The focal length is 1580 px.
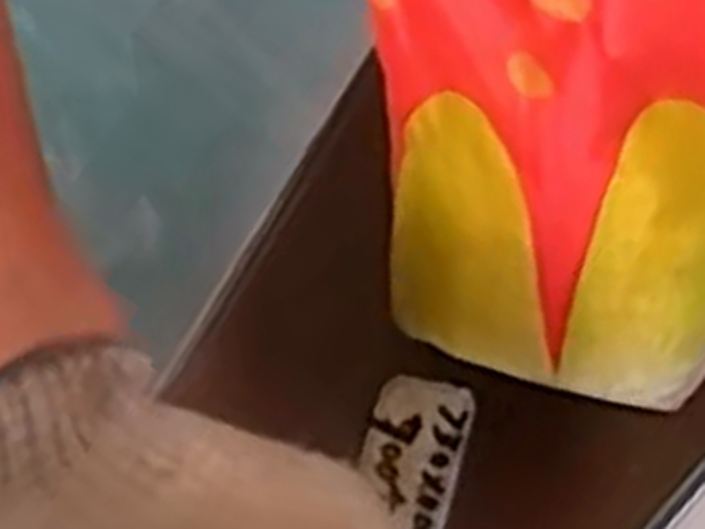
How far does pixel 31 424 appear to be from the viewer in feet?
1.09

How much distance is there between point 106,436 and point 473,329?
191 mm

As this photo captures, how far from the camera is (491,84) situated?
1.308 feet

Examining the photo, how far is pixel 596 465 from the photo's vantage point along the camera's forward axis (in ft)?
1.70

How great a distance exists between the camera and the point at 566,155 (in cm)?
40.9

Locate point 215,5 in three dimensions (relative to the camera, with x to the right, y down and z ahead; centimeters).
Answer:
(-12.9, -25.0, 155.1)

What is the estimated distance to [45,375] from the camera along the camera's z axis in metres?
0.34

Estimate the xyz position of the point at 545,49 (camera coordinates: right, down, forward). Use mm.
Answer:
(47, -52, 380)

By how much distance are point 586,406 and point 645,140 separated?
0.15m

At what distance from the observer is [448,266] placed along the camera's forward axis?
0.49m

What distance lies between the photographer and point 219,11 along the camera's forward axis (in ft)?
5.08

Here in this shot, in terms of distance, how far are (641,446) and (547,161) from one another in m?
0.15

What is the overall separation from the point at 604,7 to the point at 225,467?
5.38 inches

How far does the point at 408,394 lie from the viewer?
21.31 inches

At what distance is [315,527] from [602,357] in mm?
186

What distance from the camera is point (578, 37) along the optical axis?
1.221ft

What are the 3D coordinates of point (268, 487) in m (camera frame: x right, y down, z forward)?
(-0.018, 0.048, 0.342)

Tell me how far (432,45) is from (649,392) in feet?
0.55
